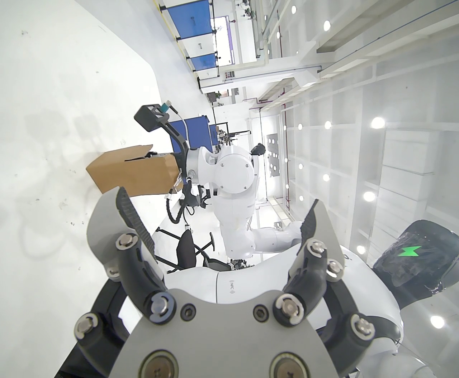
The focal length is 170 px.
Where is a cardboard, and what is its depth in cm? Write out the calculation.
Position in the image: (144, 175)
Edge pixels: (89, 174), (177, 167)
Span in the image = sqrt((177 - 89)**2 + (174 - 167)**2) = 88 px
Real span ~ 17.2 cm
Depth = focal length * real span / span in the image = 170 * 17.2 / 88 = 33.2 cm
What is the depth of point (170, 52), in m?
3.72
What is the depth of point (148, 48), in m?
2.66
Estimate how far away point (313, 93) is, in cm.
584.8
